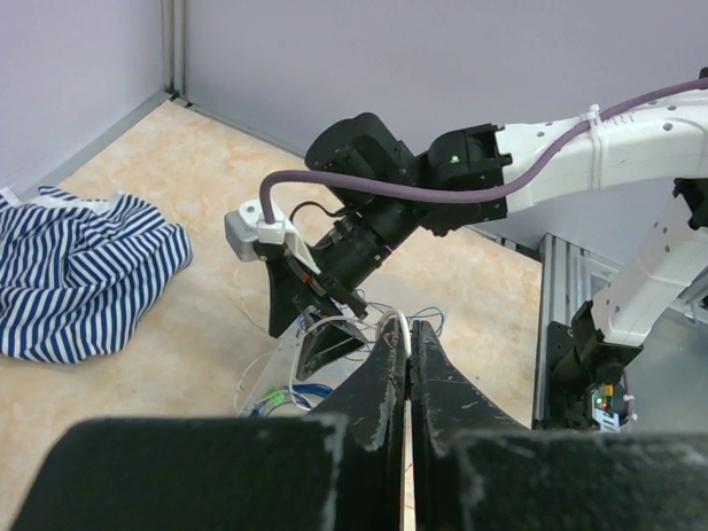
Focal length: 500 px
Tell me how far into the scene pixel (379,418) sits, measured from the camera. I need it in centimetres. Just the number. 7.7
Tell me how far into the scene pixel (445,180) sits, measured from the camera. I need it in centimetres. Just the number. 38.8
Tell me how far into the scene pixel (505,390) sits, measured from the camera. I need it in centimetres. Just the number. 66.0
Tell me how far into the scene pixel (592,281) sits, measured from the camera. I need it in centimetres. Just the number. 84.5
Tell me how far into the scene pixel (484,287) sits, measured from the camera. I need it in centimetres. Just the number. 77.7
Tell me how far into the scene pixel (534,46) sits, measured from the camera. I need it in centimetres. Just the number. 69.1
